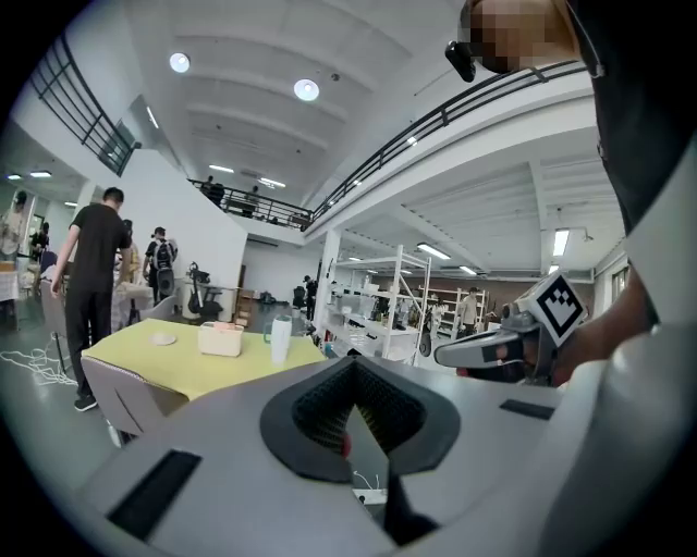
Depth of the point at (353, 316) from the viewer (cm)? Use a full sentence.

From where the picture was taken, the point at (353, 316) is about 240.0 cm away.

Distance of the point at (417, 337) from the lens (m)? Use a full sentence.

The point at (417, 337) appears at a camera distance of 2.017 m.

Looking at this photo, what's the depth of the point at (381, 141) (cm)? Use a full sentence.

The point at (381, 141) appears at a camera distance of 401.0 cm.

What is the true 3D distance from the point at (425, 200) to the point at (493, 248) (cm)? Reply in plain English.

Straight-line distance, the point at (425, 200) to the point at (493, 248): 262.1 cm.

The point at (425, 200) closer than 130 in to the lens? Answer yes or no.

Yes.

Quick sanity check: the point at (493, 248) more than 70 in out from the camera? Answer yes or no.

Yes.

